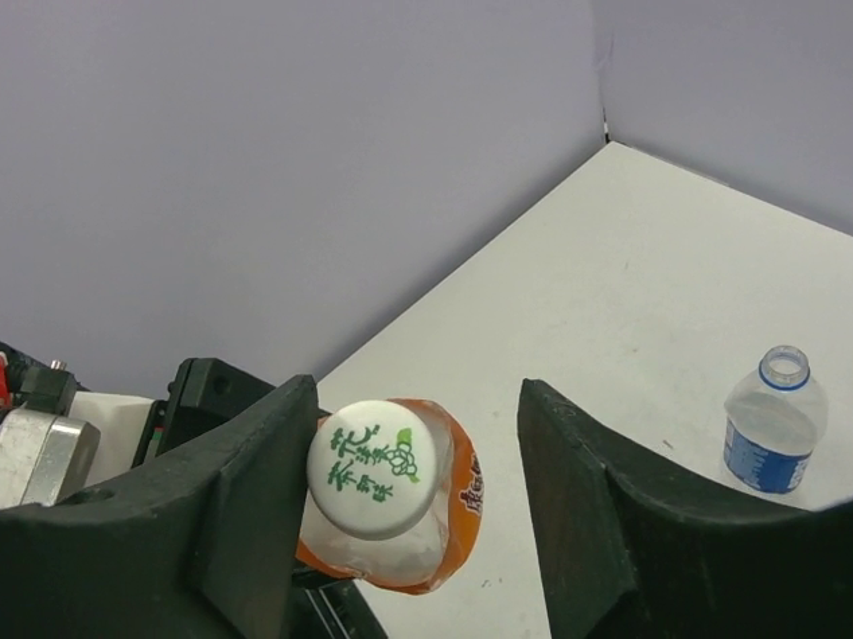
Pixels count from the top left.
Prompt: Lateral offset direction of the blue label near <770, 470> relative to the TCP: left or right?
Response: The blue label near <770, 470>? right.

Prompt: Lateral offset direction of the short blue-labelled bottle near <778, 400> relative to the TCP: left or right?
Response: The short blue-labelled bottle near <778, 400>? right.

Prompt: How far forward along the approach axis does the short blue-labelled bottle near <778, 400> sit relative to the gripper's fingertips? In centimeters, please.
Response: I'd say 13.4 cm.

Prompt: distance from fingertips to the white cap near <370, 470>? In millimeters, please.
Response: My estimate: 27 mm.

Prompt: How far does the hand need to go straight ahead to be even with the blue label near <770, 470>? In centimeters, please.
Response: About 12.1 cm, forward only.

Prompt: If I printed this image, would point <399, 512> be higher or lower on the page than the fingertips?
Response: In the image, point <399, 512> appears lower than the fingertips.

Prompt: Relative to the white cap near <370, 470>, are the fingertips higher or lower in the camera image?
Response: In the camera image, the fingertips appear higher than the white cap near <370, 470>.

